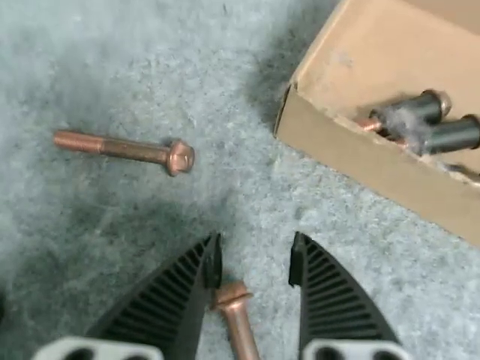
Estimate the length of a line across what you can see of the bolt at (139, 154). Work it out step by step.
Actual size ≈ 6.8 cm
Edge pixels: (65, 148), (194, 159)
Apparent size = √((194 − 65)² + (159 − 148)²) = 129 px
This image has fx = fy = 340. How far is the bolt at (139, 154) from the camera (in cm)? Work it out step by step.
Depth = focal length × actual size ÷ apparent size = 340 × 6.8 ÷ 129 = 17.9 cm
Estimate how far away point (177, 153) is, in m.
0.171
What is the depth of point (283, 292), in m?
0.162
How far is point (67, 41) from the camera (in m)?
0.206
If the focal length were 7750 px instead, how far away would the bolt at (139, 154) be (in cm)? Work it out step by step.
Depth = focal length × actual size ÷ apparent size = 7750 × 6.8 ÷ 129 = 408.5 cm
